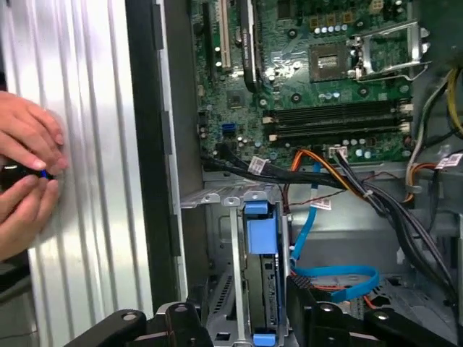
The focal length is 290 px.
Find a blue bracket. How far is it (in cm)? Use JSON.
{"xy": [261, 228], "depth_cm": 21.6}
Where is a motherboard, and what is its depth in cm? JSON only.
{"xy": [285, 86], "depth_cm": 34.3}
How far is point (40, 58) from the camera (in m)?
0.416
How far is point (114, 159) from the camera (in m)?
0.407
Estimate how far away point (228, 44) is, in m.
0.340
